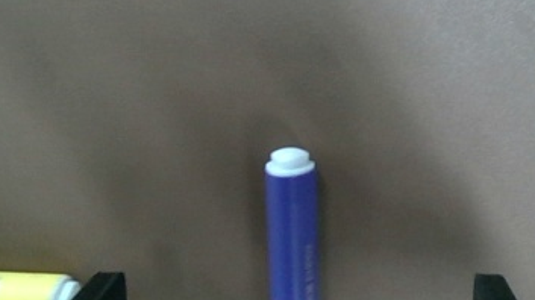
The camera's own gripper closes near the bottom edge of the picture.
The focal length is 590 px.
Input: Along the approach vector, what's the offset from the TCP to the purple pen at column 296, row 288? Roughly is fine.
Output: That'd be 2 centimeters.
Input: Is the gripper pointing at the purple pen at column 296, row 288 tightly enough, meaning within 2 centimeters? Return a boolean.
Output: True
